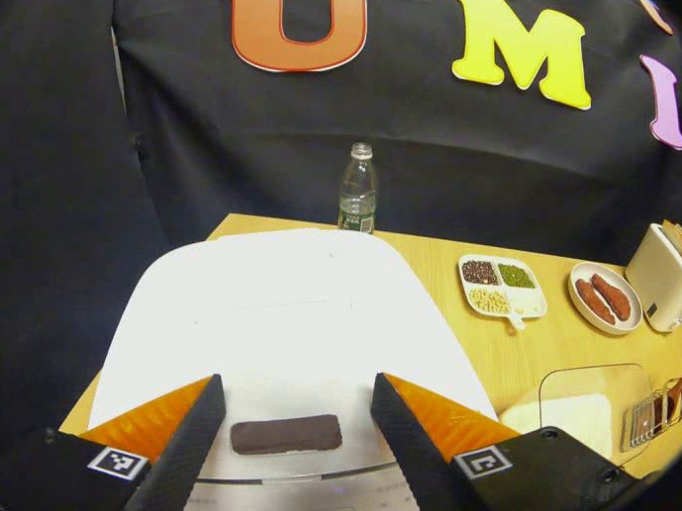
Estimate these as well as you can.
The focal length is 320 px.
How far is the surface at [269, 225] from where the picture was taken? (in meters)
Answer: 0.645 meters.
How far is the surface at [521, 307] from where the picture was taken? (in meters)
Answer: 0.426 meters.
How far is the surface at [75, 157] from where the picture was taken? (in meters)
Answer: 0.450 meters.
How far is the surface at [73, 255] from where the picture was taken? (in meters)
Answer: 0.517 meters.
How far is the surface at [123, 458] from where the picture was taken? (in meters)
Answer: 0.057 meters.
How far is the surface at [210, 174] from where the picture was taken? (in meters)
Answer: 0.660 meters.
